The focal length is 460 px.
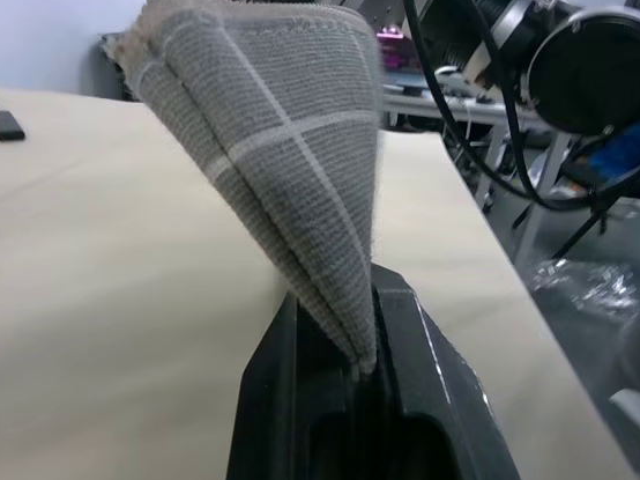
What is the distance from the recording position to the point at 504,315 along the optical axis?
278 millimetres

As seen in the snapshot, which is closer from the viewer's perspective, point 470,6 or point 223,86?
point 223,86

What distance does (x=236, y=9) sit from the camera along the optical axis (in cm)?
6.2

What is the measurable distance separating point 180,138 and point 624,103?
0.265 meters

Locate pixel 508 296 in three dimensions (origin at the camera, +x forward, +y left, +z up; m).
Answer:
(0.294, -0.121, -0.036)

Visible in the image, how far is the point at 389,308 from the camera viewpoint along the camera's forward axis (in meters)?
0.071

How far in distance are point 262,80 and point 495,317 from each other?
0.253 metres

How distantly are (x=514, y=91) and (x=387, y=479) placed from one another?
0.839ft

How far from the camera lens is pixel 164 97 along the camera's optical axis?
58 mm

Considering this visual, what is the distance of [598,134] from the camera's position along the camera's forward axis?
25.5 cm

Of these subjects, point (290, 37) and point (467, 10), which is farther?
point (467, 10)

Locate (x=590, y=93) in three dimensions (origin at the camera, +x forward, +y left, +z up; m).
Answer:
(0.247, -0.145, 0.079)

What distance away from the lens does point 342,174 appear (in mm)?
63

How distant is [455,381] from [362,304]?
1.7cm

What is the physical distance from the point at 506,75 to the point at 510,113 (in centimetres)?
2.3

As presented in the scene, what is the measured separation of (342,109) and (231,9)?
0.066ft

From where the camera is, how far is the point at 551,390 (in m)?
0.221

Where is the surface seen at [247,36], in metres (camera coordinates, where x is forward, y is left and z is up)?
(0.061, 0.010, 0.027)

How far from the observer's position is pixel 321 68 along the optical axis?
0.213 feet

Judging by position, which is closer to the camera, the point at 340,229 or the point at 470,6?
the point at 340,229

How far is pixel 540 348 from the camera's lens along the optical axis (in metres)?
0.250
